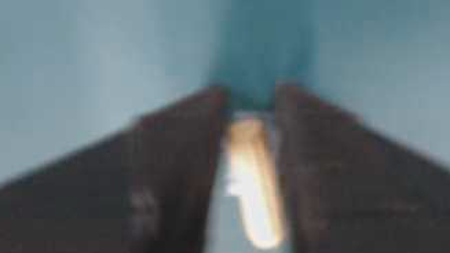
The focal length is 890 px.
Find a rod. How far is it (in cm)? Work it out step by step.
Location: (255, 180)
Edge pixels: (240, 117), (262, 249)
Size in pixels = √((262 - 240)² + (249 - 117)²) = 134 px
Physical size ≈ 2.8 cm
Depth = focal length · physical size / size in pixels = 890 · 2.8 / 134 = 18.6 cm
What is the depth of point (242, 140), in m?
0.173
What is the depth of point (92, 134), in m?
0.181
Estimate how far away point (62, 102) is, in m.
0.178
